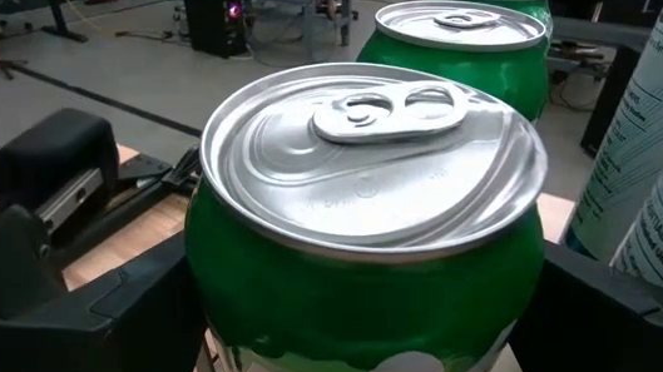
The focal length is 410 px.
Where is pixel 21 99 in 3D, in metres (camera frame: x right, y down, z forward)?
(-2.044, -0.570, 2.588)

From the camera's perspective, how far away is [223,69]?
2.981 meters

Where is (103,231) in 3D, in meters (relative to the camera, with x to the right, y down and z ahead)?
(-0.242, 0.048, 0.426)

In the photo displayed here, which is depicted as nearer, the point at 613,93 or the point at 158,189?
the point at 158,189

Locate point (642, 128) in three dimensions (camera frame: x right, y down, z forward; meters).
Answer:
(0.092, -0.017, 0.122)

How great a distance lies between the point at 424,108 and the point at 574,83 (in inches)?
116.21

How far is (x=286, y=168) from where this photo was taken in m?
0.074

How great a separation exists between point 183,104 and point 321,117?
2652mm

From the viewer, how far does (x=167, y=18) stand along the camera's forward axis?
3.972 meters

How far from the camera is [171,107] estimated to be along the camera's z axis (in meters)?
2.480

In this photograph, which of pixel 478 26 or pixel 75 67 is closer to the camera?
pixel 478 26

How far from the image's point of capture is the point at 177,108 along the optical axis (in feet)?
8.085

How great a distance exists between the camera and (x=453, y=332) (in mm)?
69

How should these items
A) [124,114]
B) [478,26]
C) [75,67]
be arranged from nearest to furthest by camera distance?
[478,26] < [124,114] < [75,67]

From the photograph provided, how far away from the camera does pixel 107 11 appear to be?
418.0 cm

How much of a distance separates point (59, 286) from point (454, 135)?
0.432ft

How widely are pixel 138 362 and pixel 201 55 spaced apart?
3499mm

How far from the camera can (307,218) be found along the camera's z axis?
67mm

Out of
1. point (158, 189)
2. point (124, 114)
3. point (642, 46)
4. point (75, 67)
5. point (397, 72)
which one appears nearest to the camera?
point (397, 72)

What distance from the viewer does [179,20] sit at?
3.720m

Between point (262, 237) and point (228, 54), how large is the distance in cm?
338.4

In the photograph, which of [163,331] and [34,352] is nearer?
[34,352]

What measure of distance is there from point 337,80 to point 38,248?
0.113 metres
